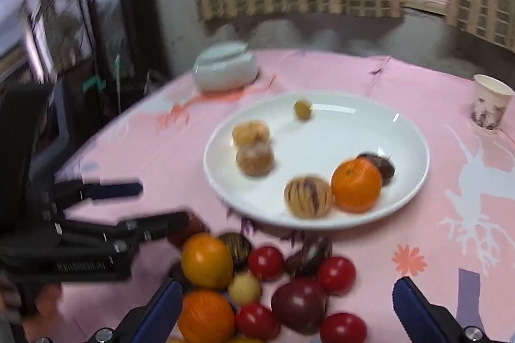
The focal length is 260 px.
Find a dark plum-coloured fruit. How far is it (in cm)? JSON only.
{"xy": [300, 304], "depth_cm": 16.0}
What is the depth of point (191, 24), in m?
1.065
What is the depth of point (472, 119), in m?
0.331
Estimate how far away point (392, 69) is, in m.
0.472
